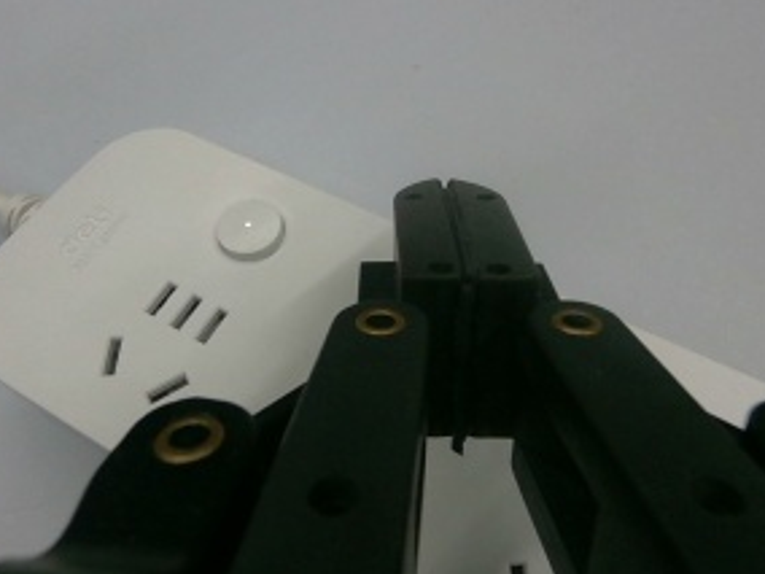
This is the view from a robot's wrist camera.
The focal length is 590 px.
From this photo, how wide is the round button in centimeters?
1.5 centimeters.
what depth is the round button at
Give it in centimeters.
12.8 centimeters.
